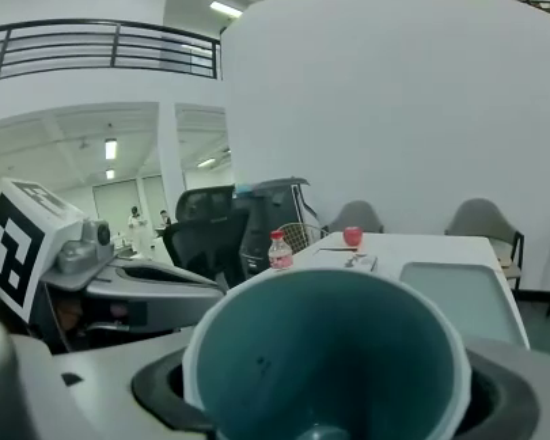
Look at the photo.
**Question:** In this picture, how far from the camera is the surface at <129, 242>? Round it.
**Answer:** Somewhere near 4.4 meters.

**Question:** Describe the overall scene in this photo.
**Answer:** A wide-angle view shows an indoor space with white walls, a black-railed balcony at the upper left and a white table with chairs around it. A large teal, round container fills the lower foreground, held between dark gripper parts. Two people stand far off in the background on the left.

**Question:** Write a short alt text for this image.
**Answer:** A gripper holds a teal cup-like container in front of a white table in a bright, white-walled room.

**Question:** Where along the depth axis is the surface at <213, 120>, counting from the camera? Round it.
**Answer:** 3.6 meters.

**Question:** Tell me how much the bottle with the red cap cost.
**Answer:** The photo can't tell me what the bottle cost.

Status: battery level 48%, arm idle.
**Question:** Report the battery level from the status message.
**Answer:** 48%

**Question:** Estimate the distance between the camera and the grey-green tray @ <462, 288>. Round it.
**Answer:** Estimated at 0.3 meters.

